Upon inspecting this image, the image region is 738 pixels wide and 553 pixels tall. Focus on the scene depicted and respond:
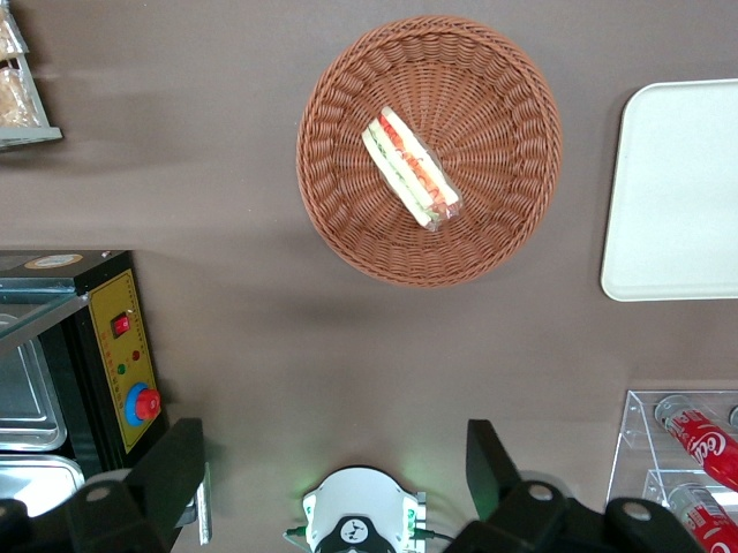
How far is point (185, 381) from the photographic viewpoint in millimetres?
680

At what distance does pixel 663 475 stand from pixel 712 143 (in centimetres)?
47.2

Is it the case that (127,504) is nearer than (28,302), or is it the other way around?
(127,504)

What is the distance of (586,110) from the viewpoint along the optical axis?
521mm

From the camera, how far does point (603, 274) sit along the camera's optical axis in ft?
1.92

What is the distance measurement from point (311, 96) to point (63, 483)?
2.002 ft

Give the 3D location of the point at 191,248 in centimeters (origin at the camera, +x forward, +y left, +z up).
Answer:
(60.5, 24.4, 4.7)

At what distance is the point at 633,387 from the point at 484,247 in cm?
32.6

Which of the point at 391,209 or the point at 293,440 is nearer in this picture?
the point at 391,209

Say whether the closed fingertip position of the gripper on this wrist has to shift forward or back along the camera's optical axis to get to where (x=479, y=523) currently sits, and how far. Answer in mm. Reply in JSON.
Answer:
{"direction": "back", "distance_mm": 76}

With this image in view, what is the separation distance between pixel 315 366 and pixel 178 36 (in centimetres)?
45.8

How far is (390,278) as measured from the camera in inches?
21.57

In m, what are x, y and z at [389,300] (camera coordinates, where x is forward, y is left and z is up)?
(0.617, -0.023, -0.024)

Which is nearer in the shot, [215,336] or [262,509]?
[215,336]

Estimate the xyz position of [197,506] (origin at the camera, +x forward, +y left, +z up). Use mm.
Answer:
(672, 264, -339)

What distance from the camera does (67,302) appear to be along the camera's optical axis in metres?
0.49

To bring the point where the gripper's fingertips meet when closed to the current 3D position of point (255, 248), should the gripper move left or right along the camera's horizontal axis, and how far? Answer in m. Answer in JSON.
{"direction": "left", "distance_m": 0.145}

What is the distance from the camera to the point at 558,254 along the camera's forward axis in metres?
0.58

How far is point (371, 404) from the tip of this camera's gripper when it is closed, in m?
0.53

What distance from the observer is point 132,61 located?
0.53 m

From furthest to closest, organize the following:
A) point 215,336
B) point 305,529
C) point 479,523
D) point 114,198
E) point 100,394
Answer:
point 305,529
point 215,336
point 114,198
point 100,394
point 479,523

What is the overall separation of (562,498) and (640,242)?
566 mm

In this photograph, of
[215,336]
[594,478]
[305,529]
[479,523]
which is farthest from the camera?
[305,529]

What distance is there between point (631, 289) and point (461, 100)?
0.34 m

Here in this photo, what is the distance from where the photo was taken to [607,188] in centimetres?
55.1

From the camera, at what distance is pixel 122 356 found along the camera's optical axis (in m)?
0.59

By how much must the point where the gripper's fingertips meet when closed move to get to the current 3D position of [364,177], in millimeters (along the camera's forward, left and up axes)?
(385, -3, 181)
